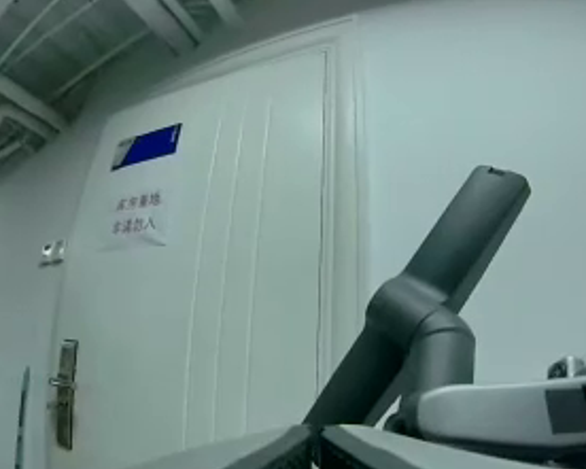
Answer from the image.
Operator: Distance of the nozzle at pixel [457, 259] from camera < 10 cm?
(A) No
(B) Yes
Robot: A
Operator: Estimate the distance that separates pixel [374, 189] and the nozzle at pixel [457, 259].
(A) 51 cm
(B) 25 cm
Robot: A
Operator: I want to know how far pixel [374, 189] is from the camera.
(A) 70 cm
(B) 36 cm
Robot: A
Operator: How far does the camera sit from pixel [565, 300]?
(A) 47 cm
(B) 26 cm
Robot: A
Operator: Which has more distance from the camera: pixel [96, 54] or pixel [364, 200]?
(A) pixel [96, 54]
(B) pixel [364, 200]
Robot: A
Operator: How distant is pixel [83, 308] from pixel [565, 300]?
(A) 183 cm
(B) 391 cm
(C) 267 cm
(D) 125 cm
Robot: D
